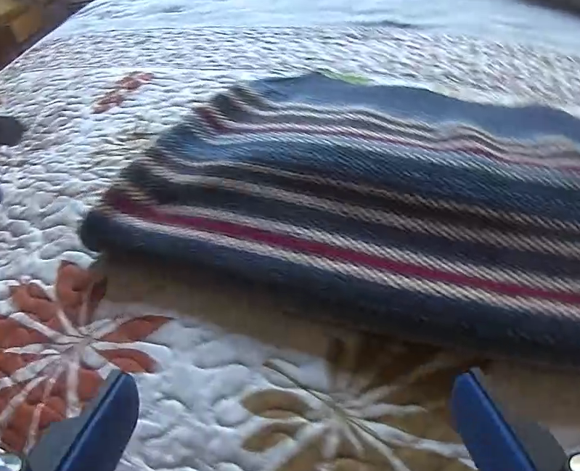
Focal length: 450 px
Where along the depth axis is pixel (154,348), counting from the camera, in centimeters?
22.4 cm
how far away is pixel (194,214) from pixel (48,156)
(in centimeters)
22.0 cm
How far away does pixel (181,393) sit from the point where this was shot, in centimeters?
20.5 cm
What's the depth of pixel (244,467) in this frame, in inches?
6.9 in
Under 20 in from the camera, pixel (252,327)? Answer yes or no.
Yes
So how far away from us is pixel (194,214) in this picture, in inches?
10.7 in
